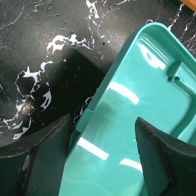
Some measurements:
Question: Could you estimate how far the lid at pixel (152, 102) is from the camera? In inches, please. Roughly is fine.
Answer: 7 inches or so.

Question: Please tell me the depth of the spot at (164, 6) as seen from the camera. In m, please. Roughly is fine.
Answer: Around 0.26 meters.

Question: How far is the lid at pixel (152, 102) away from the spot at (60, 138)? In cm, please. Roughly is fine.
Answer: Roughly 11 centimeters.

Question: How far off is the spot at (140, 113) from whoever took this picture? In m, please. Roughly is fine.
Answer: 0.18 meters.

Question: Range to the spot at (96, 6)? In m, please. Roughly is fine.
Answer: It's about 0.21 meters away.

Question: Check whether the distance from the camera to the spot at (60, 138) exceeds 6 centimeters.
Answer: Yes.

